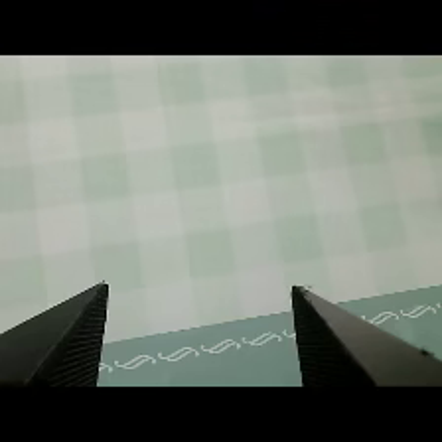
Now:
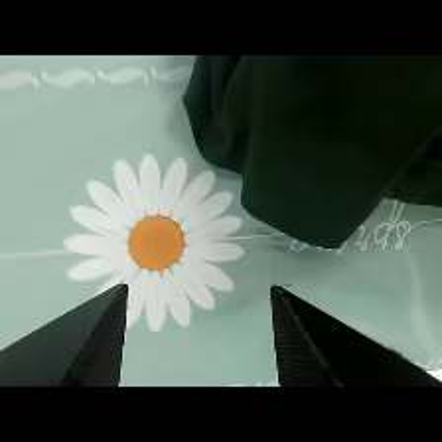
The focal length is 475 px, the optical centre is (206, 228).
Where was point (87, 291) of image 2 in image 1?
out of view
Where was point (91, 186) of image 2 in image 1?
out of view
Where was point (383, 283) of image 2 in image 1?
out of view
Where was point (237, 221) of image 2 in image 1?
out of view
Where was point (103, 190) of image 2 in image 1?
out of view
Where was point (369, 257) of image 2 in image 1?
out of view
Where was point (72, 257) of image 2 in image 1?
out of view
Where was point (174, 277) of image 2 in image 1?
out of view
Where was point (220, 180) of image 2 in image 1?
out of view
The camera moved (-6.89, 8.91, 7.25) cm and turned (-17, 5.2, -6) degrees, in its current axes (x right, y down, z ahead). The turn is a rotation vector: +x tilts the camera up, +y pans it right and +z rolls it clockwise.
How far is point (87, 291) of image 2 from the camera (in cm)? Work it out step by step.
Same point in image 1: out of view, so can't triangulate
Estimated depth ≈ 31.5 cm
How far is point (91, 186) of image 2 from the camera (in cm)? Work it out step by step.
Same point in image 1: out of view, so can't triangulate
Estimated depth ≈ 31.2 cm
